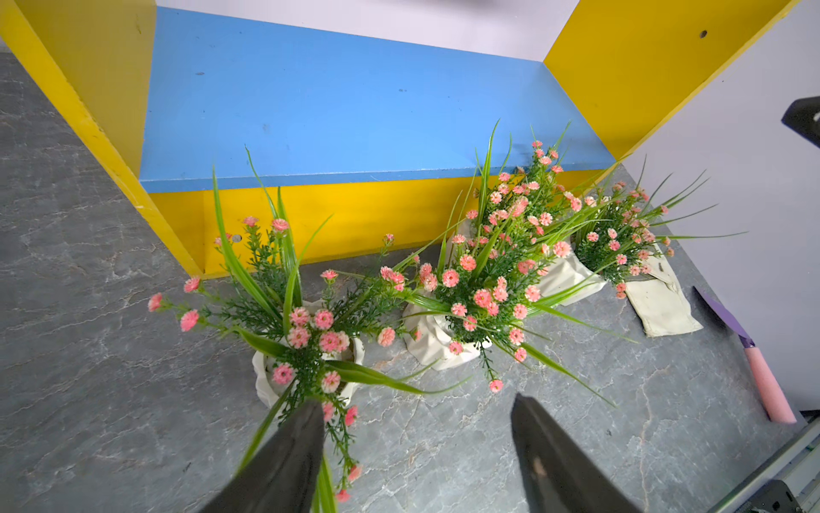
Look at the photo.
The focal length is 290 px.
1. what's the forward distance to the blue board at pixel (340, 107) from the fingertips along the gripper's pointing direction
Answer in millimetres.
241 millimetres.
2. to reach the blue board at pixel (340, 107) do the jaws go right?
No.
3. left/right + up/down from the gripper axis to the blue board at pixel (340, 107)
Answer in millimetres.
70 millimetres to the left; 79 millimetres up.
